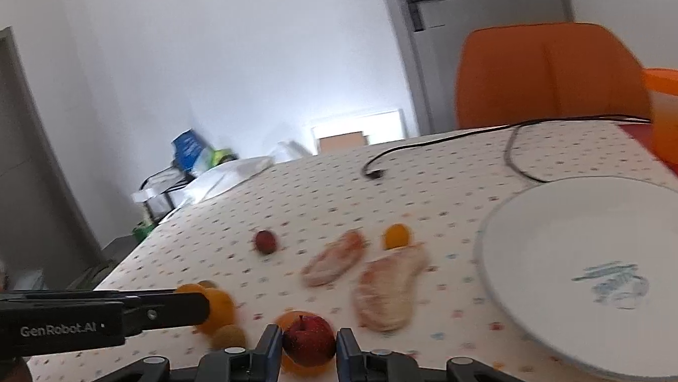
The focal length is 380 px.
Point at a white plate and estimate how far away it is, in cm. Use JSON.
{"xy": [595, 263], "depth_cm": 21.0}
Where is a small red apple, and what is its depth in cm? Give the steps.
Pixel: (307, 343)
Edges: (292, 323), (329, 360)
Apparent size = sqrt((329 - 292)**2 + (360 - 323)**2) = 52 px
Real size ~ 1.8 cm
Distance from the camera = focal length * real size / apparent size = 380 * 1.8 / 52 = 13.2 cm
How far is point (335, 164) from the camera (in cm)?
57.0
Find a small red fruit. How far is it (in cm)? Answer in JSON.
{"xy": [266, 243], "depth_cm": 37.4}
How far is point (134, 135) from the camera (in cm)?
215.3
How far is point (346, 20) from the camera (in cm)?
151.9
